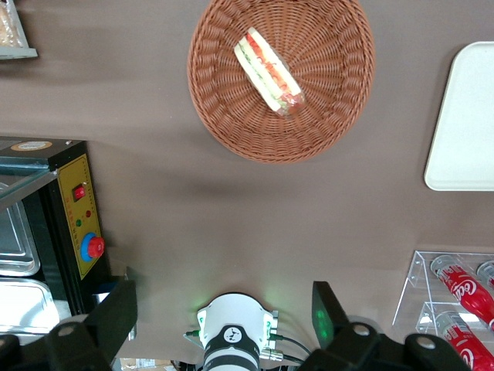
The sandwich lies to the gripper's right.
Right now, the round reddish-brown basket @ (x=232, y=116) is 42.2 cm from the gripper tips.
Along the tool axis, the sandwich sits beyond the tool tip by 30.0 cm.
